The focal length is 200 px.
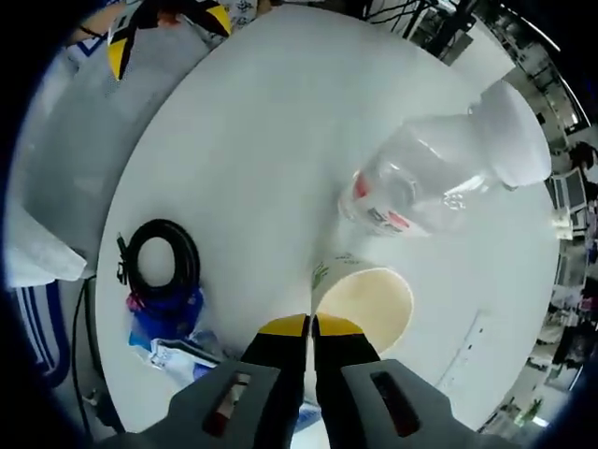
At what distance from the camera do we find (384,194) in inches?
3.60

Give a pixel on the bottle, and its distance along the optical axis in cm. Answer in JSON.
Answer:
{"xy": [439, 173], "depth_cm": 6.1}

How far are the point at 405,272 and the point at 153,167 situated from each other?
0.33m

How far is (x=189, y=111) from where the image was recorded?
190 millimetres

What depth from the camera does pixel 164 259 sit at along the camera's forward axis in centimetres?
17.7

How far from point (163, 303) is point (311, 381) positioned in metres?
0.19

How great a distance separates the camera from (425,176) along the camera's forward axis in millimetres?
67

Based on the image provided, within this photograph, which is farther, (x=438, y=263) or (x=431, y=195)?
(x=438, y=263)

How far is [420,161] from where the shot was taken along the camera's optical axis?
0.07 metres

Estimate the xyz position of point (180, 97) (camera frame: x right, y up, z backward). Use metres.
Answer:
(-0.182, 0.185, -0.190)

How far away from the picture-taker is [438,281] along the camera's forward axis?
0.20 meters

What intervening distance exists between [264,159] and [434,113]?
0.26 metres

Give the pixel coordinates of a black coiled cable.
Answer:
(163, 257)

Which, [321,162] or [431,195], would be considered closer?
[431,195]

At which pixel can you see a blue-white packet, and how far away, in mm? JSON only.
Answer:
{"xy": [182, 355], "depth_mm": 134}

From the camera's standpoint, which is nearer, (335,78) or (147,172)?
(147,172)

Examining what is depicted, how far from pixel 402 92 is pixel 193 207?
1.035 feet

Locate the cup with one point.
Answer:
(369,299)

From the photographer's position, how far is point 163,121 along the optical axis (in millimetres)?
187

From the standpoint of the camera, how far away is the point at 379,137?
206 mm

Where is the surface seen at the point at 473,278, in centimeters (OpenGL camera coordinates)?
(23.9, -7.3, -20.7)
